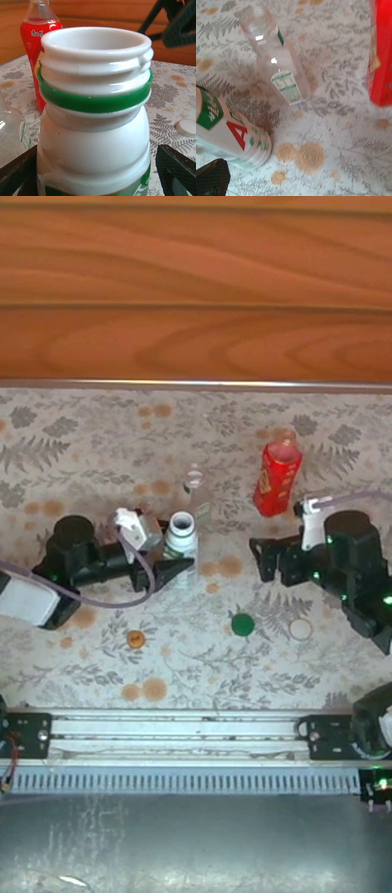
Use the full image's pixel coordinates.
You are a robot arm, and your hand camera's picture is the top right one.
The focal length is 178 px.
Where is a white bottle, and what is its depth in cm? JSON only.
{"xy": [213, 123], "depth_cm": 17.1}
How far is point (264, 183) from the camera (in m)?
0.26
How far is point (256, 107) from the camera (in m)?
0.34
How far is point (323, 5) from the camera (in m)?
0.45
